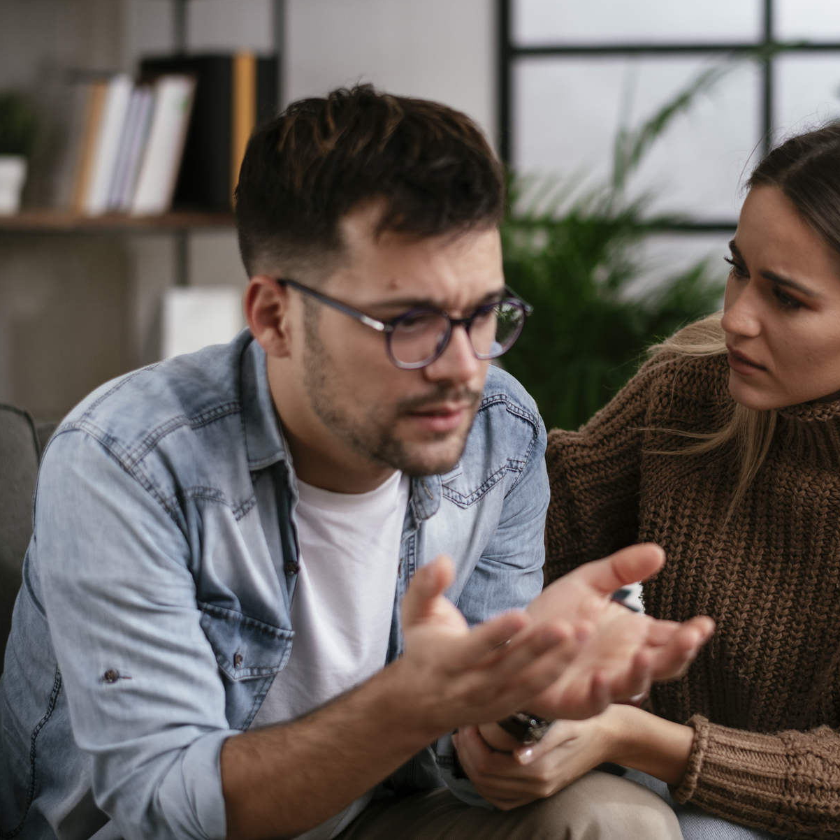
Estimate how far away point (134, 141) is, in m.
2.920
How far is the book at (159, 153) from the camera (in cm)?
293.9
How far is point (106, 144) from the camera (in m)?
2.889
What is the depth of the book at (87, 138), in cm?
289.8
